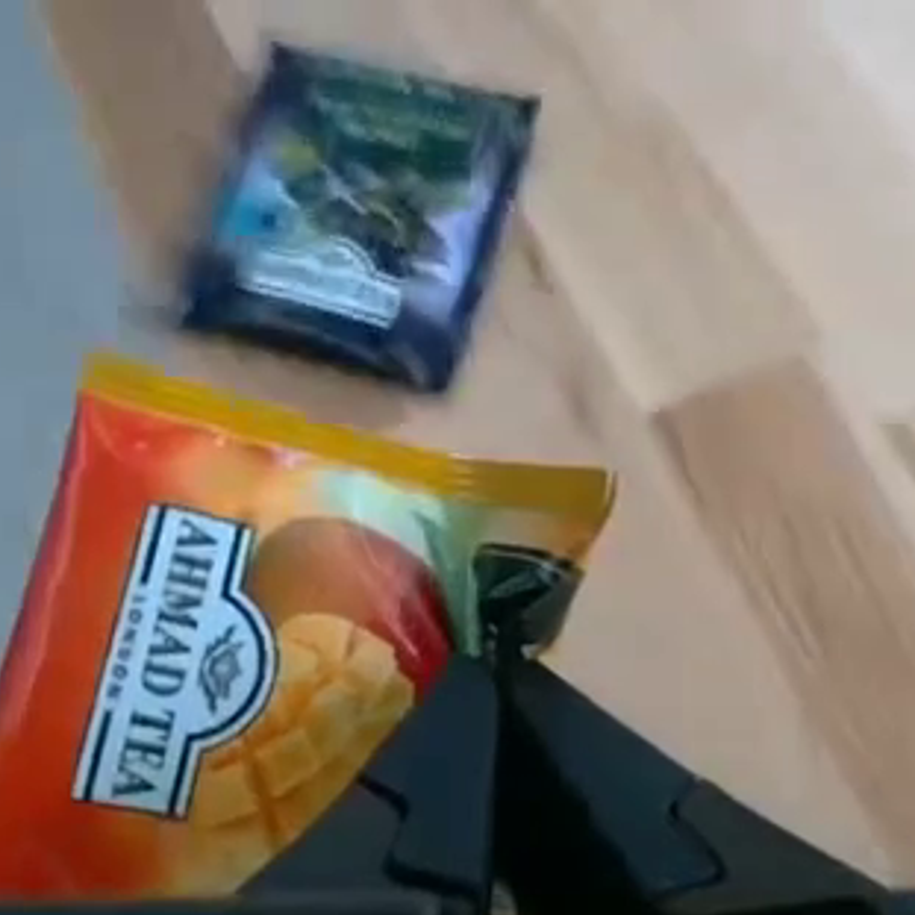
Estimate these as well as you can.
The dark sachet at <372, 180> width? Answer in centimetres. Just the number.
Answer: 6.0
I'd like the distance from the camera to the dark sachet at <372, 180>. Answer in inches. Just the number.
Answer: 8.0
